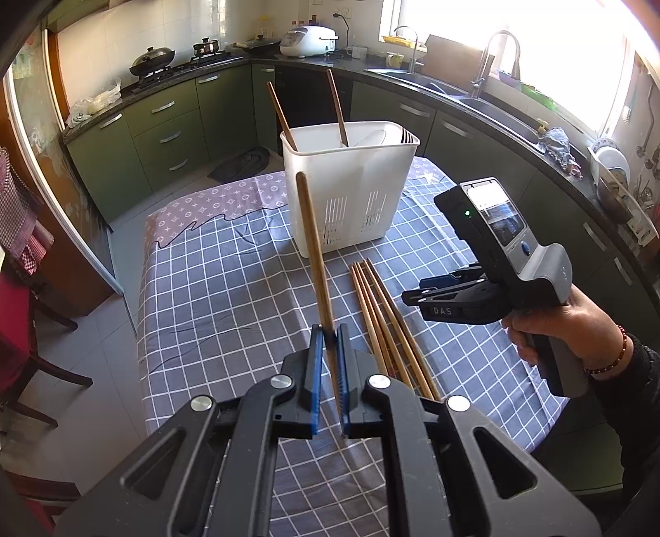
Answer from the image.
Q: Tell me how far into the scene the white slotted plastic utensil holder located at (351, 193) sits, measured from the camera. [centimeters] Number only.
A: 26.5
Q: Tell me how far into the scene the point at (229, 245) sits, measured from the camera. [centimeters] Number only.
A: 34.3
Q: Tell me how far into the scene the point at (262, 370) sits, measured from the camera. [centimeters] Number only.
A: 24.7
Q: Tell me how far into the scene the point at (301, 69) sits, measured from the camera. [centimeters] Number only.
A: 99.0
